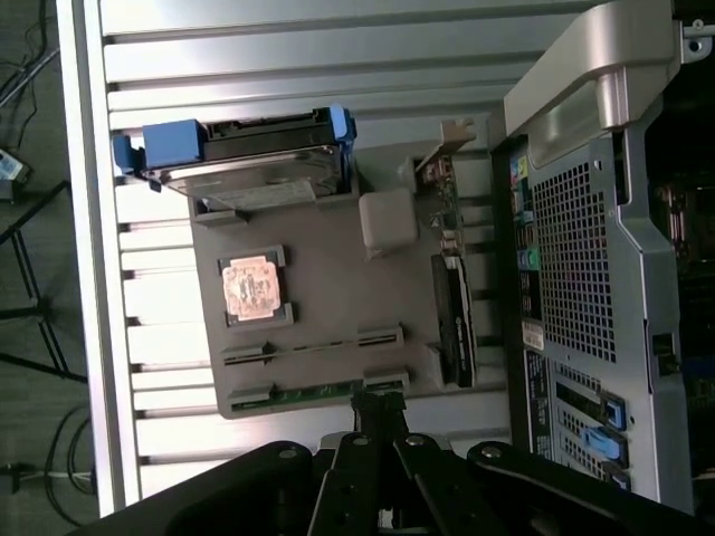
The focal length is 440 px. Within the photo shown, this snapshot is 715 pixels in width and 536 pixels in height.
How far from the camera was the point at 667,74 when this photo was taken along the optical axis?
0.208 meters

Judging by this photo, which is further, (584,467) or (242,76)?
(242,76)

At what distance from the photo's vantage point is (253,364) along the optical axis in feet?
1.127

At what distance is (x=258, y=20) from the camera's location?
0.370m

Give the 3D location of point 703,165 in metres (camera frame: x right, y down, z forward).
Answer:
(0.283, -0.088, 0.354)

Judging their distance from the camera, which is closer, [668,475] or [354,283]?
[668,475]

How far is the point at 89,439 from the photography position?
1219 millimetres

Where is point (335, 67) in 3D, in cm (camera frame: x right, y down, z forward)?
(-1.7, -17.5, 37.1)

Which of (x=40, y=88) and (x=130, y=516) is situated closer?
(x=130, y=516)

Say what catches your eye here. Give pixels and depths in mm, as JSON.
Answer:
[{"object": "upright card", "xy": [453, 324], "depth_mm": 294}]

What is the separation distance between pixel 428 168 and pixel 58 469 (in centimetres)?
141.7

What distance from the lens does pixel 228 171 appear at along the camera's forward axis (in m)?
0.222

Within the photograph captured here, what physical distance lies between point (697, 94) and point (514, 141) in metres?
0.151

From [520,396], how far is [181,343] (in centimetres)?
28.6

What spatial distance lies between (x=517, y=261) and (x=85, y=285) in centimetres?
36.1

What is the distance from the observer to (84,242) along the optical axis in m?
0.369

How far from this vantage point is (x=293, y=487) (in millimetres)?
96

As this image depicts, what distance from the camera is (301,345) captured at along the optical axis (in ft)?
1.191
